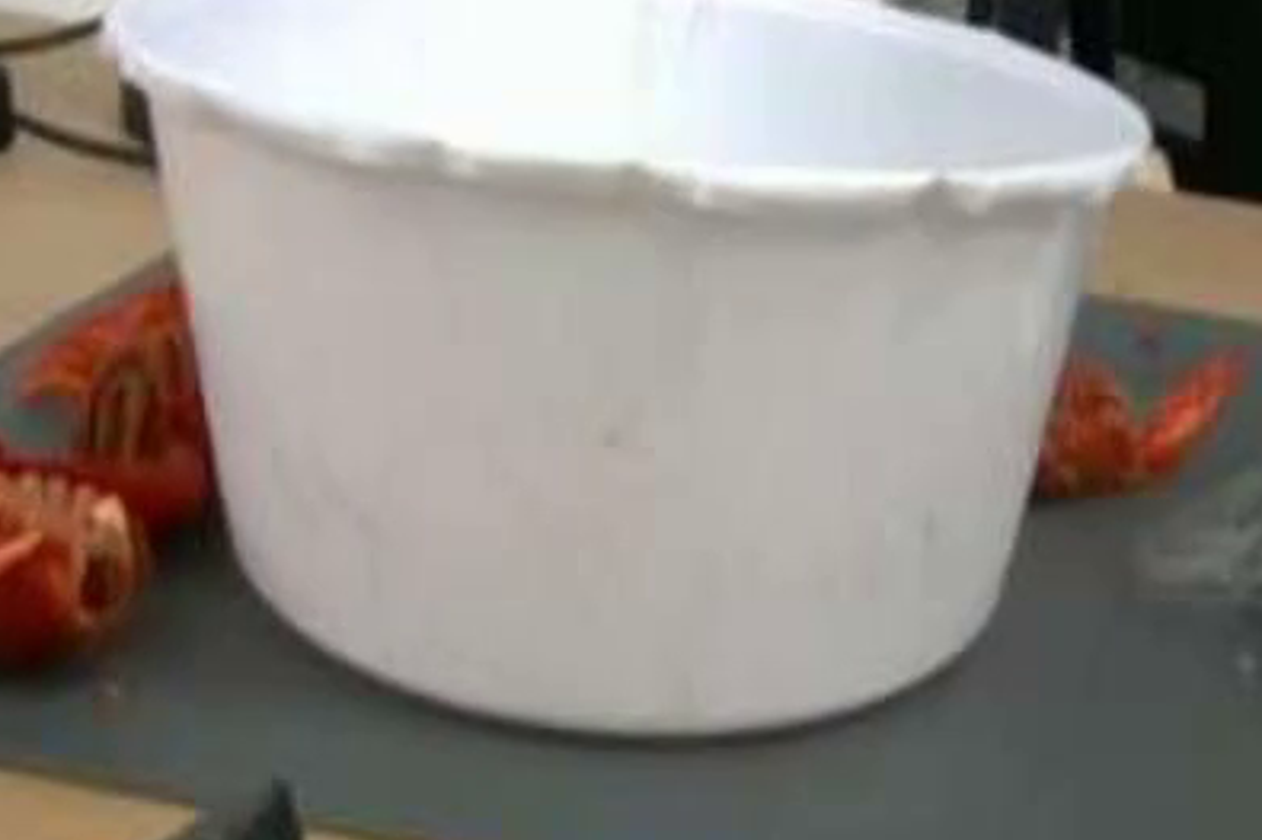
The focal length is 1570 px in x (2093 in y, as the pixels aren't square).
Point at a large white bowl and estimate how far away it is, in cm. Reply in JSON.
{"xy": [634, 301], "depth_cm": 26.8}
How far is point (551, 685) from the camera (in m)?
0.304
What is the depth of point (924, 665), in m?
0.341
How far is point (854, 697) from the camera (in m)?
0.326
